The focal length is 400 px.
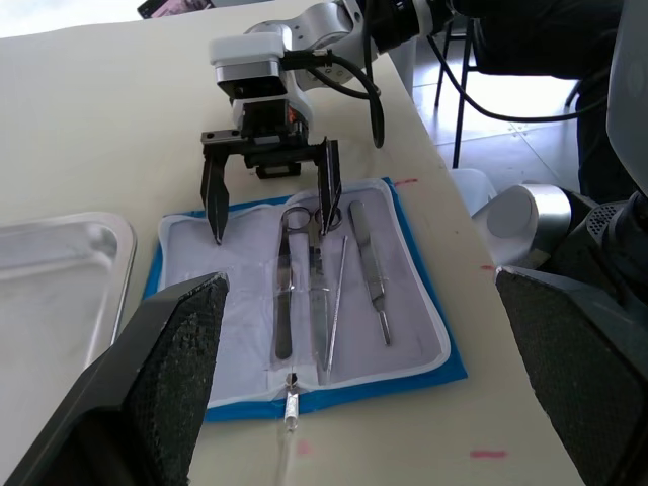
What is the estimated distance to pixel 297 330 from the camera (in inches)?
9.08

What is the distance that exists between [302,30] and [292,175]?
0.12m

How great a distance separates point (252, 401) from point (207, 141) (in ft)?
0.59

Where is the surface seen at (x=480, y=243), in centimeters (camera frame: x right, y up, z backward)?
(10.5, -0.1, -26.9)

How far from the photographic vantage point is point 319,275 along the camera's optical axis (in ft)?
0.84

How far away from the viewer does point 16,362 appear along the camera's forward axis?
24.9 centimetres

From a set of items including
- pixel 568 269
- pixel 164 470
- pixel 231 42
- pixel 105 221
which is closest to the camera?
pixel 164 470

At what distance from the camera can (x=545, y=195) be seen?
15.82 inches

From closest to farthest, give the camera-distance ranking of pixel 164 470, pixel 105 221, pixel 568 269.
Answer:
1. pixel 164 470
2. pixel 105 221
3. pixel 568 269

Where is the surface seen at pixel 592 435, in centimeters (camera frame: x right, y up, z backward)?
(4.6, -3.3, -6.7)

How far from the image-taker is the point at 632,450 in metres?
0.06

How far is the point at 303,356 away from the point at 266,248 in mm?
87

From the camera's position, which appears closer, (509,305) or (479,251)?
(509,305)

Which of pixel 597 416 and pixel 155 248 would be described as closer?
pixel 597 416

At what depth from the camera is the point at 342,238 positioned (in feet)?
0.91

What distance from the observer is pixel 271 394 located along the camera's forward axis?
0.20 meters

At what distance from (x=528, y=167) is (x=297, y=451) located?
144.9cm

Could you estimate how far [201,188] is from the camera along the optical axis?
0.28m

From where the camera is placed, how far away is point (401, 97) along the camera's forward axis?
407mm

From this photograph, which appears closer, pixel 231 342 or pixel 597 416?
pixel 597 416

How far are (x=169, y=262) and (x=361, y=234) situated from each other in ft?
0.44

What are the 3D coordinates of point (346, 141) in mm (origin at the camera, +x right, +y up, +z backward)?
(20, 94, -369)

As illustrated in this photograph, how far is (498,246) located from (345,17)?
0.29 metres
